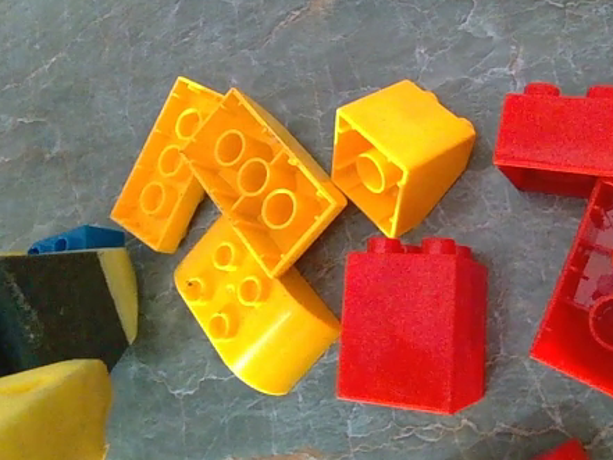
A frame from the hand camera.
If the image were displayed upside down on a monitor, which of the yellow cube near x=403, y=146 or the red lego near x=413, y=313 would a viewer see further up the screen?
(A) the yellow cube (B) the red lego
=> (B) the red lego
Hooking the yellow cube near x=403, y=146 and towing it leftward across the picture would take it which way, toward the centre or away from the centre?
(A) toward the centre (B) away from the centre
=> (A) toward the centre
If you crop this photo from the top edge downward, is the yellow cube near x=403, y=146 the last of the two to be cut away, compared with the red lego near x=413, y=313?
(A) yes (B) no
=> (B) no
